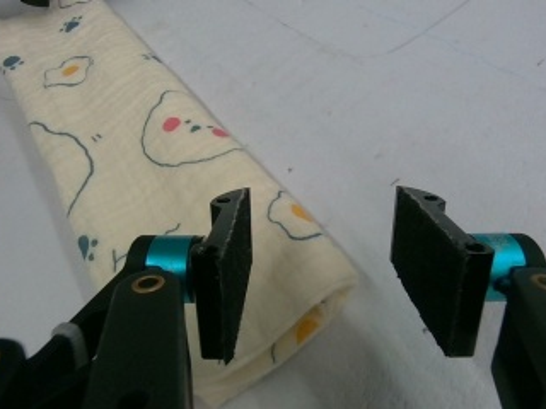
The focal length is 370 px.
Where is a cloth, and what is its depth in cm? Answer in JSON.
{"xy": [142, 157], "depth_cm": 16.2}
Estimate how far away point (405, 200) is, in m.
0.094
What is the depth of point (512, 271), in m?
0.070
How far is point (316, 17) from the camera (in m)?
0.217
